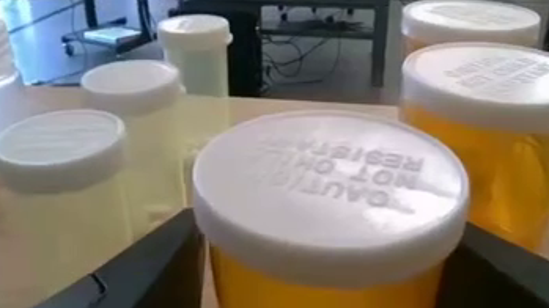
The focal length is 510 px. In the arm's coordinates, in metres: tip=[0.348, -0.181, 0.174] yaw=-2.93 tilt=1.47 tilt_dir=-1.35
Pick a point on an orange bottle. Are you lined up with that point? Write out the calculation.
Orange bottle: at (326, 274)
Where the gripper would land, going straight down: (319, 228)
Offset right in the picture ≈ -0.001 m
Offset up in the picture ≈ -0.034 m
Picture right, in the arm's axes = (cos(yaw), sin(yaw)) = (cos(-2.93), sin(-2.93)) = (-0.978, -0.210)
Picture up, in the arm's axes = (-sin(yaw), cos(yaw)) = (0.210, -0.978)
Move = offset right * picture right + offset up * picture up = -0.001 * (-0.978, -0.210) + (-0.034) * (0.210, -0.978) = (-0.006, 0.033) m
Goal = tip + move = (0.348, -0.181) + (-0.006, 0.033) = (0.342, -0.148) m
Distance to move = sqrt((-0.006)^2 + 0.033^2) = 0.034 m
Lined up (within 0.02 m)? 0.034 >= 0.02, so no
